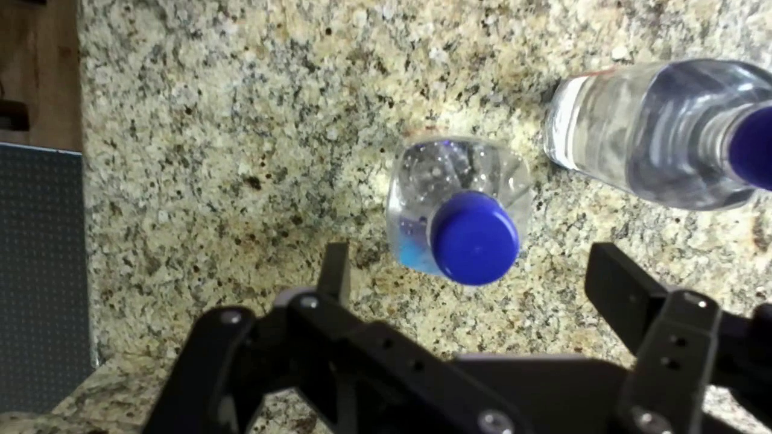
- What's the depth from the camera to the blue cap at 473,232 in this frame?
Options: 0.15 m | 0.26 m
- 0.15 m
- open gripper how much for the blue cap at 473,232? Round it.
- 0.03 m.
